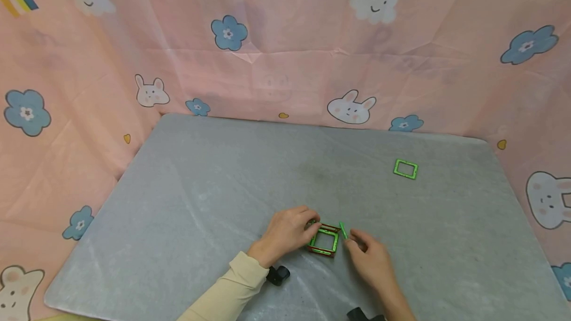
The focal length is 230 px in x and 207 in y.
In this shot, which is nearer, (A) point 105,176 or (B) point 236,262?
(B) point 236,262

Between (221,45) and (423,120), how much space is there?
0.580 m

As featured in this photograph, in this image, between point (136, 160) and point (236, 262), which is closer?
point (236, 262)

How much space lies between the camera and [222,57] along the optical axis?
0.567m

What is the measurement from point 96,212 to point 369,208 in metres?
0.667

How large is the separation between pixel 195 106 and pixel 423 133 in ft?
2.306

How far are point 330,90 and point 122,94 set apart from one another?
552mm

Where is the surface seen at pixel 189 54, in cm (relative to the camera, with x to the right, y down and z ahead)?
(-25.0, -30.8, 57.9)

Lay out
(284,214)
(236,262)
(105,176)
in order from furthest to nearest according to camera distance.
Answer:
(105,176), (284,214), (236,262)

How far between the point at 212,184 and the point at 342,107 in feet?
1.398

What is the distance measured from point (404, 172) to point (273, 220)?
38.5 centimetres

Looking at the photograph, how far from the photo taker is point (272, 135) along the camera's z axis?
688 millimetres

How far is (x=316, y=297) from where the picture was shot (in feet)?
1.459

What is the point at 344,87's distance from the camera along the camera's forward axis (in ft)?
1.956

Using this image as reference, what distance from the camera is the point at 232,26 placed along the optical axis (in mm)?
509

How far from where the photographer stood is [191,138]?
67.8 cm

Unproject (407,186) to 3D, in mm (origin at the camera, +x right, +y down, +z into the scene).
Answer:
(308, 72, 591)

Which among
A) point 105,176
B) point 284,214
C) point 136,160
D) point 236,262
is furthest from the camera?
point 136,160

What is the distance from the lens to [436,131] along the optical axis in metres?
0.686

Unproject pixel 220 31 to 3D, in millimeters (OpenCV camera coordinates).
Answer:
(-151, -333, 520)

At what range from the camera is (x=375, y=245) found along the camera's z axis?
1.389 feet

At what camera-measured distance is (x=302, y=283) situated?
45.7 cm

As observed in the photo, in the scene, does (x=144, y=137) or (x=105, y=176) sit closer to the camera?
(x=105, y=176)
